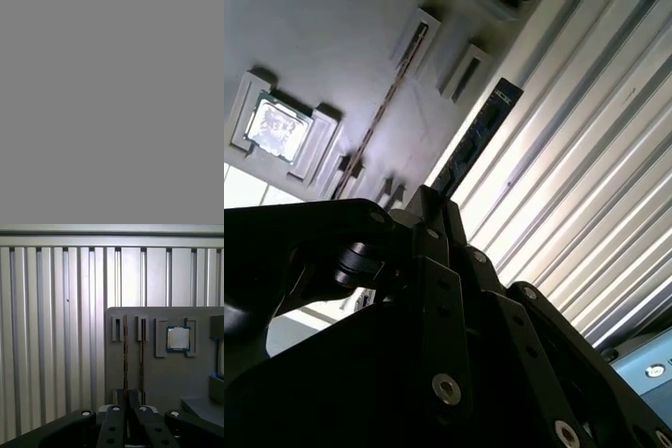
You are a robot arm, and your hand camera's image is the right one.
Q1. From the camera, how far is the spot at (478, 50)? Answer in millimetres.
A1. The camera is 214 mm from the spot at (478, 50).

Q2. Compute the depth difference, the spot at (551, 143) minus the spot at (479, 140). Answer in millimetres.
A2. I'd say 133 mm.

Q3. What margin of depth does the spot at (559, 69) have over the ram at pixel (482, 130)? Answer in millimetres.
A3. I'd say 110 mm.

Q4. Not the pixel distance, the real one: how far is the ram at pixel (482, 130) from the spot at (479, 140)? Answer in millimetres.
A4. It's about 4 mm.

